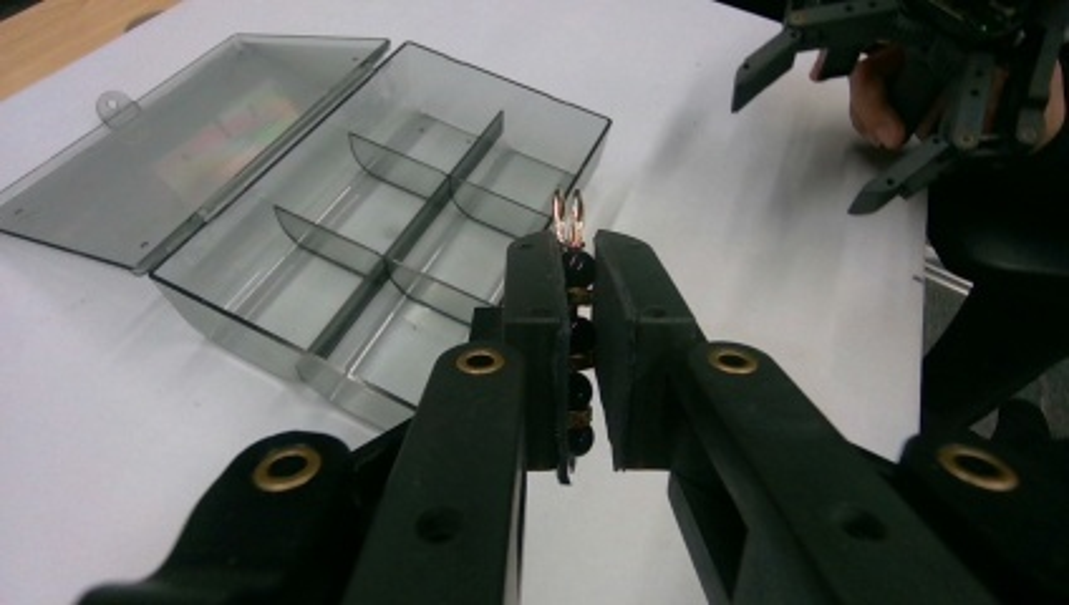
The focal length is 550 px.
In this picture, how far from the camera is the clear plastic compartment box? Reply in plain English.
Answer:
Close to 28.2 centimetres.
